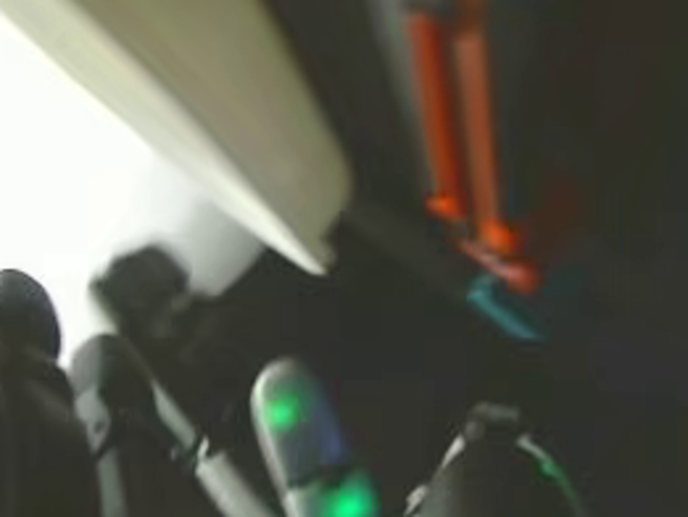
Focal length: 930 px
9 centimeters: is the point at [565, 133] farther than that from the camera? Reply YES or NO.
YES
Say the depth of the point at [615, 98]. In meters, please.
0.150 meters
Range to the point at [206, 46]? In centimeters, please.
22.9 centimeters
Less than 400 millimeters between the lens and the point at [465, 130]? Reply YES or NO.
YES
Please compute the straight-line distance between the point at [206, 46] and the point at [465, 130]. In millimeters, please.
98 millimeters
